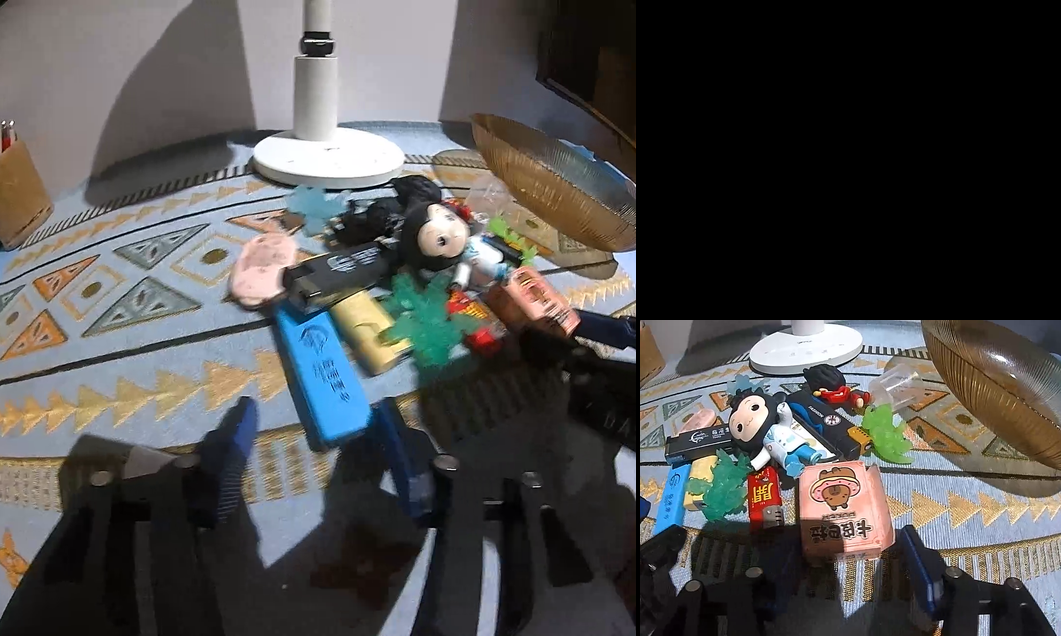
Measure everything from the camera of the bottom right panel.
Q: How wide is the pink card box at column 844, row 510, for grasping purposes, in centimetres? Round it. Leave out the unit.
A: 5
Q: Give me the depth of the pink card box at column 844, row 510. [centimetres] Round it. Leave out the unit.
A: 11
